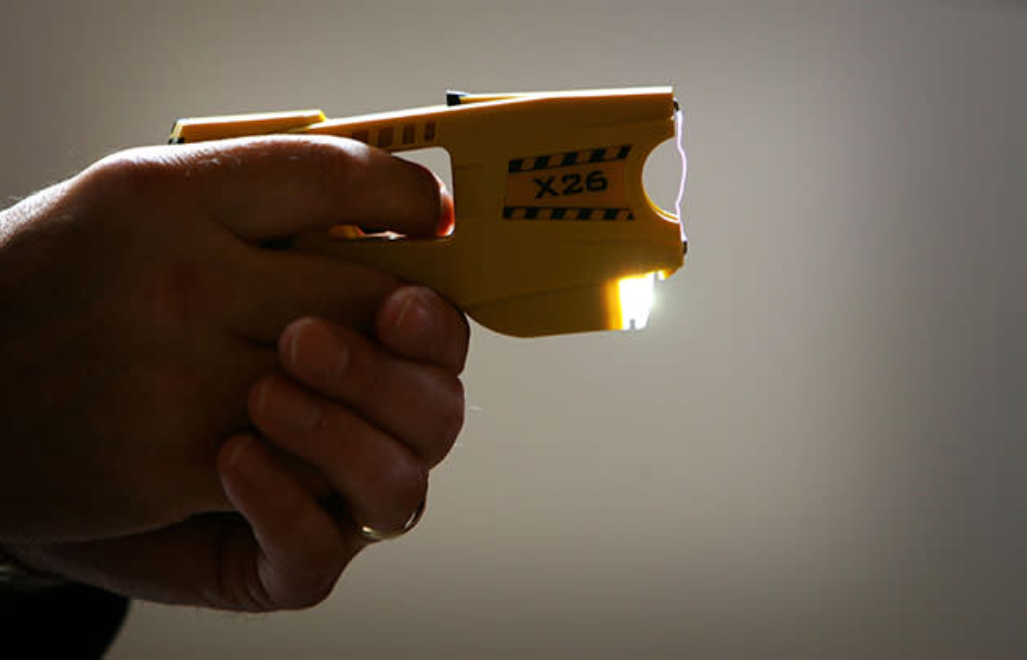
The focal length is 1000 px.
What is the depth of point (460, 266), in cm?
30.2
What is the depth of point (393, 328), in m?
0.29
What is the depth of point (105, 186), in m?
0.28
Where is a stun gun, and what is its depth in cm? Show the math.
Pixel: (517, 206)
Opposite edges: (175, 137), (683, 235)
Apparent span = √((683 - 175)² + (235 - 137)²) = 517 px
Real span ≈ 15.5 cm
Distance from the camera = focal length × real span / apparent span = 1000 × 15.5 / 517 = 30.0 cm
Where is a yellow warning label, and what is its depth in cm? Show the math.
Pixel: (569, 180)
Opposite edges: (507, 186), (623, 173)
Apparent span = √((623 - 507)² + (186 - 173)²) = 117 px
Real span ≈ 3.5 cm
Distance from the camera = focal length × real span / apparent span = 1000 × 3.5 / 117 = 29.9 cm
